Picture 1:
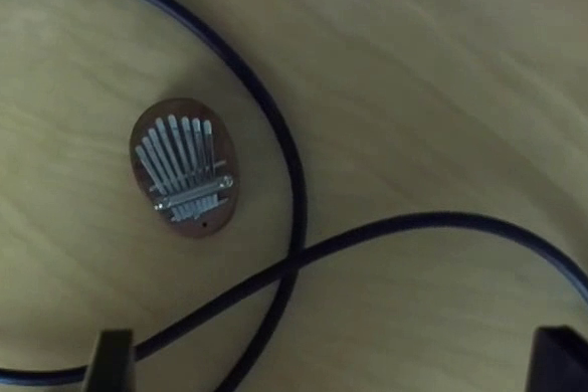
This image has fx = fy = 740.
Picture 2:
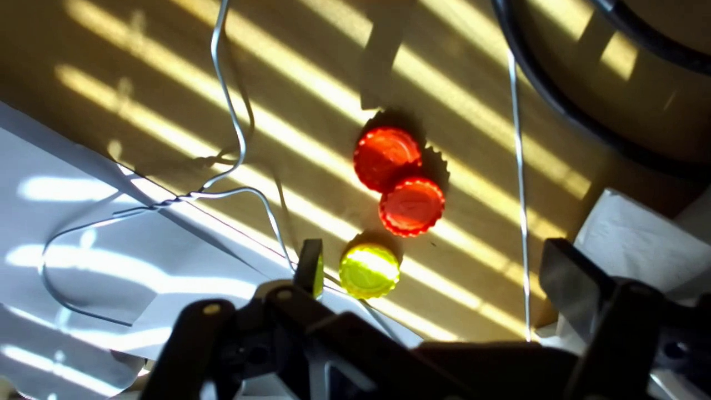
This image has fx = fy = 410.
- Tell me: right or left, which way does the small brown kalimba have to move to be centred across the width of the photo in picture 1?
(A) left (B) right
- B
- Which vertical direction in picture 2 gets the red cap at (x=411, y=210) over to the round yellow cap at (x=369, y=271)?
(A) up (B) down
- B
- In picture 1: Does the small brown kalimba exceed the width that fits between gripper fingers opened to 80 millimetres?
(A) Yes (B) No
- B
